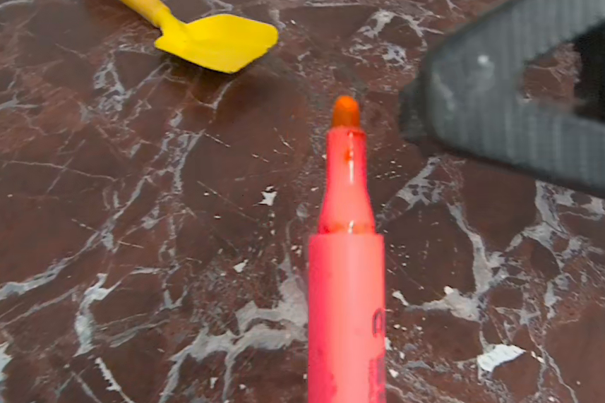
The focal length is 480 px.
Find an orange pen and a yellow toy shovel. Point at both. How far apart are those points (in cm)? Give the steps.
Orange pen: at (346, 368), depth ≈ 8.5 cm
Yellow toy shovel: at (219, 41), depth ≈ 37.1 cm
Difference across the image ≈ 18.4 cm
Depth difference = 37.1 - 8.5 = 28.6 cm
Straight-line distance = sqrt(difference across the image^2 + depth difference^2) = sqrt(18.4^2 + 28.6^2) = 34.0 cm
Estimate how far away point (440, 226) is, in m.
0.30
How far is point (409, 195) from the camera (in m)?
0.31
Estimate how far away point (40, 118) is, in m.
0.31
